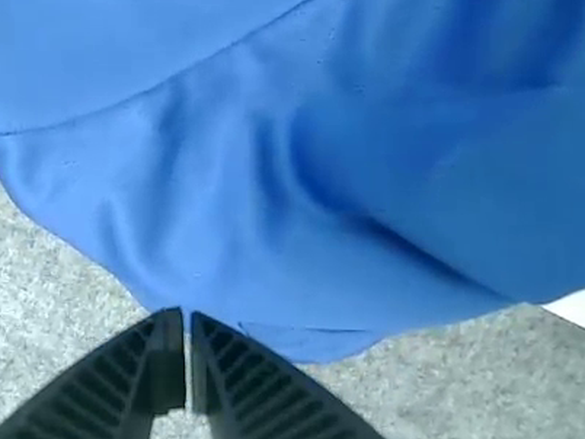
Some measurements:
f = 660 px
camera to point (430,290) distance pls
14.7 centimeters
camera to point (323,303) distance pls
15.8 centimeters
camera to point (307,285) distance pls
15.8 centimeters
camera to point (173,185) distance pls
16.4 centimeters
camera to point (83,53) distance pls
14.8 centimeters
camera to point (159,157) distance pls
16.1 centimeters
